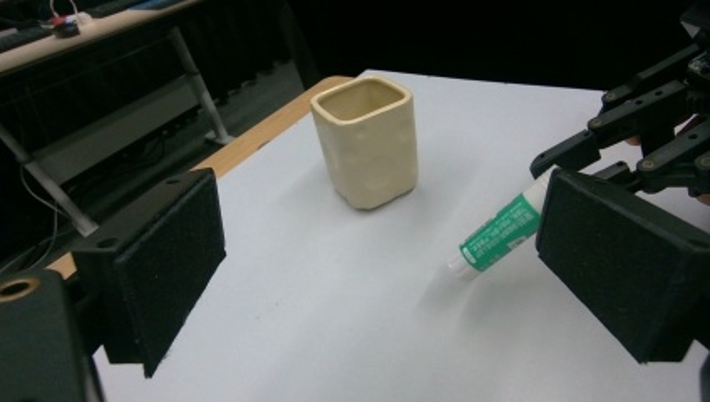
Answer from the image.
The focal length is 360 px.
depth check: the cup located at (365, 143) beyond the tube located at (496, 237)? True or false? -> True
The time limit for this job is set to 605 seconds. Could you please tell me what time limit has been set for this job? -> 605 seconds
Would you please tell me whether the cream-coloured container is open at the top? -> Yes, its top is open.
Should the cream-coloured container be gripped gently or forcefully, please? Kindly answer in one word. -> Gently
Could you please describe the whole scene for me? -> A cream-coloured, square-sided cup stands on a white tabletop, with a green and white tube held at an angle nearby by a black gripper on the right. Two dark gripper fingers frame the near part of the view. A desk with a metal frame stands in the dim background on the left.
